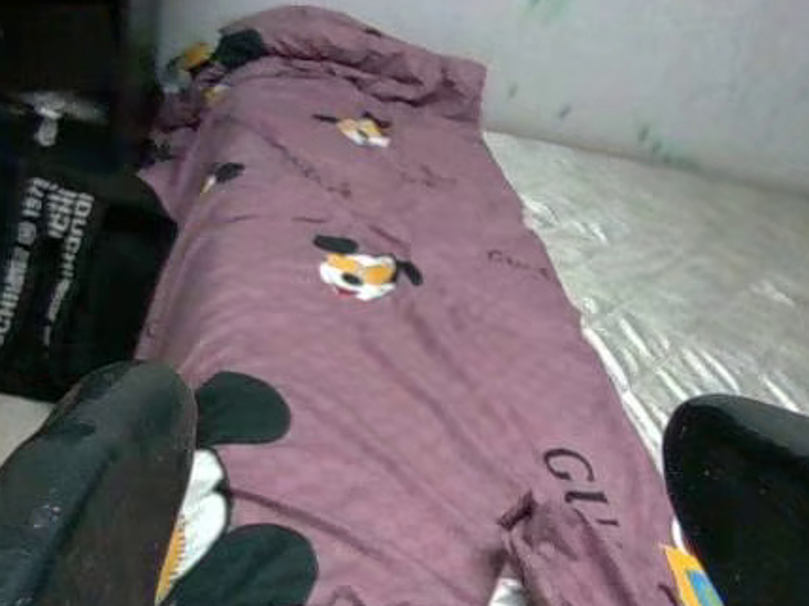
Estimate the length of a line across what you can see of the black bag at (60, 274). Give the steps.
Real size ≈ 33.3 cm
Edges: (19, 393), (96, 174)
Apparent size = sqrt((96 - 19)^2 + (393 - 174)^2) = 232 px
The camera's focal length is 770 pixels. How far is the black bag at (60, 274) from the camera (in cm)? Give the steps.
Distance = focal length * real size / apparent size = 770 * 33.3 / 232 = 110.5 cm
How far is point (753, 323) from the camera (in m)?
1.02
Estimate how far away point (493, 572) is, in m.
0.49
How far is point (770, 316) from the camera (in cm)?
105.1
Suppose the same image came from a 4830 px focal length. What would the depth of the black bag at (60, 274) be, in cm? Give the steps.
Distance = focal length * real size / apparent size = 4830 * 33.3 / 232 = 693.3 cm
